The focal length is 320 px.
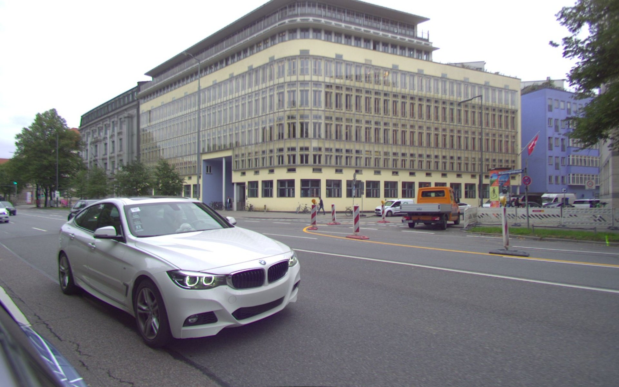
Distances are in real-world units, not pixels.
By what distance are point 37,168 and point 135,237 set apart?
2853 inches

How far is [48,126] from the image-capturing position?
64669 mm

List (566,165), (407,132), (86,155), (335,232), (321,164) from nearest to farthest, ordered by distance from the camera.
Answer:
(335,232) → (321,164) → (407,132) → (566,165) → (86,155)

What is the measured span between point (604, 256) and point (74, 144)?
82.6 meters

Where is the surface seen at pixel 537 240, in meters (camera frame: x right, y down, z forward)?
(9.09, 1.84, 12.57)

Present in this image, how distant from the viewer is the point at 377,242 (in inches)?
464

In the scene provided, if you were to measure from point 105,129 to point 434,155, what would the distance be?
2710 inches

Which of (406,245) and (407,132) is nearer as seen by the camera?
(406,245)

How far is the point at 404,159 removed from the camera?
127 ft

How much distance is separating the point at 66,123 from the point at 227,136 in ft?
160

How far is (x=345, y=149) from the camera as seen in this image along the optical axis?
35880 mm

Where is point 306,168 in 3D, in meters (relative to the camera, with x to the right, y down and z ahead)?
(0.16, -2.47, 34.51)

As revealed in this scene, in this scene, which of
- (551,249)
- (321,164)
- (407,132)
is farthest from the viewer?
(407,132)

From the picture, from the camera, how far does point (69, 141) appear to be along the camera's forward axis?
66189mm

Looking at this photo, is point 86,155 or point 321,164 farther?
point 86,155

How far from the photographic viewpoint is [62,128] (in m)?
67.4

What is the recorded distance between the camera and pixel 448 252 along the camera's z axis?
8931 millimetres

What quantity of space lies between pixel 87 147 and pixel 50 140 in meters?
15.7

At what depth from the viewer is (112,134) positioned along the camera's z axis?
6819 cm

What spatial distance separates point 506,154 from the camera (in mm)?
44855

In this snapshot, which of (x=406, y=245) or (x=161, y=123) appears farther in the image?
(x=161, y=123)

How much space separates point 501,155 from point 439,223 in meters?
35.2

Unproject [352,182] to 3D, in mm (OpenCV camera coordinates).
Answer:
(5406, -1094, 36446)
